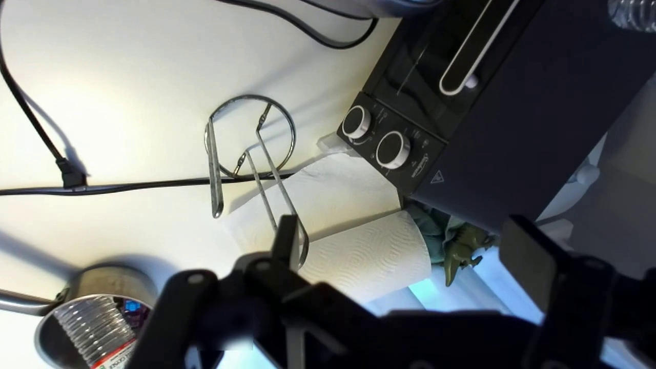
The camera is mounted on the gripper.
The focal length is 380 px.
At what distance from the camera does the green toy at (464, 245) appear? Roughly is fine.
26 in
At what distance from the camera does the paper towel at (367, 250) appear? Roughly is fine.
23 in
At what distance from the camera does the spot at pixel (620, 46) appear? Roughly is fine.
15 in
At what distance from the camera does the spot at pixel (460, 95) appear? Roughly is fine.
15 in
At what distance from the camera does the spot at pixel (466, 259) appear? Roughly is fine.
26 in
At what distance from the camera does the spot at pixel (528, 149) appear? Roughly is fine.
17 in
